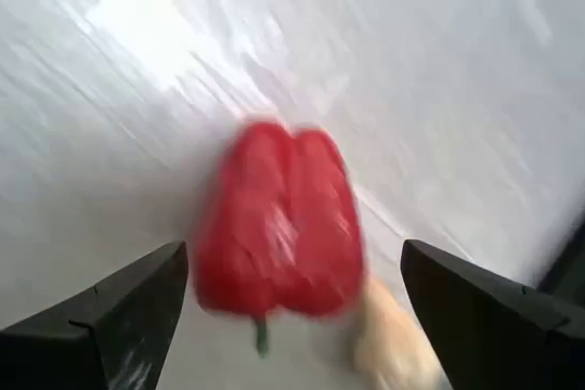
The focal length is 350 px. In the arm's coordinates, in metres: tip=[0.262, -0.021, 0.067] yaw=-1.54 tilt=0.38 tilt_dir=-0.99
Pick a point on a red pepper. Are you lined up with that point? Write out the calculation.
Red pepper: pixel (284, 238)
Where the gripper would land: (284, 246)
Error right in the picture ≈ 0.001 m
Error up in the picture ≈ 0.002 m
Picture right, in the arm's axes = (cos(yaw), sin(yaw)) = (cos(-1.54), sin(-1.54)) = (0.031, -1.000)
Picture up, in the arm's axes = (-sin(yaw), cos(yaw)) = (1.000, 0.031)
Move = error right × picture right + error up × picture up = 0.001 × (0.031, -1.000) + 0.002 × (1.000, 0.031) = (0.002, -0.001) m
Target = tip + move = (0.262, -0.021) + (0.002, -0.001) = (0.264, -0.022) m
Distance to move = √(0.002² + (-0.001)²) = 0.002 m
Lined up (within 0.02 m)? 0.002 < 0.02, so yes
